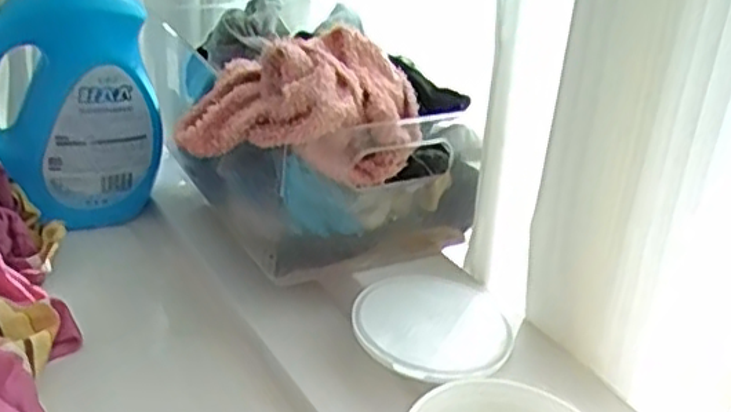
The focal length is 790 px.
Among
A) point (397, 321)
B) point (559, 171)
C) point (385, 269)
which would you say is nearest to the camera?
point (559, 171)

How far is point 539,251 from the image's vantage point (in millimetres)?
584

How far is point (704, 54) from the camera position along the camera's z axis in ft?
1.460

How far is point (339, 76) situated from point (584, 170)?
184 millimetres

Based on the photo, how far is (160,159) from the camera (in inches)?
31.16

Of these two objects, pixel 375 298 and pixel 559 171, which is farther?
pixel 375 298

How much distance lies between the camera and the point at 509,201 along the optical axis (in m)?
0.654

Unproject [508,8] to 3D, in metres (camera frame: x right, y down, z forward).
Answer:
(0.103, -0.143, 0.581)

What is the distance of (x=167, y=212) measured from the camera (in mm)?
830

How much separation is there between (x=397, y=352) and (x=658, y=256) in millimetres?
189

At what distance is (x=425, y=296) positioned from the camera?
64.2 cm

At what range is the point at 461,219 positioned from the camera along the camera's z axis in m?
0.715

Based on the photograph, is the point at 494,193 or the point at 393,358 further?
the point at 494,193

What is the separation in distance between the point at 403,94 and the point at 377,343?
0.207 m

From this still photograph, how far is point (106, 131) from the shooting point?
29.40 inches

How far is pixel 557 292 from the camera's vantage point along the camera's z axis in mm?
590

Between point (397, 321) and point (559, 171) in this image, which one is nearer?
point (559, 171)

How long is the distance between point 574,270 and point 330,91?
215 millimetres

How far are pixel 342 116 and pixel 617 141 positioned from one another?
0.187m

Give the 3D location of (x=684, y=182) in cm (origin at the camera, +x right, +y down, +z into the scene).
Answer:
(19.0, -1.4, 47.9)

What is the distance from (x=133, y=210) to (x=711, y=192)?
1.789 ft

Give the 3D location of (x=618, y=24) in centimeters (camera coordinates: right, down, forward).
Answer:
(15.2, -10.9, 48.4)

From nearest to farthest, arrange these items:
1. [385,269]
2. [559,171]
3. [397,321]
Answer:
[559,171]
[397,321]
[385,269]
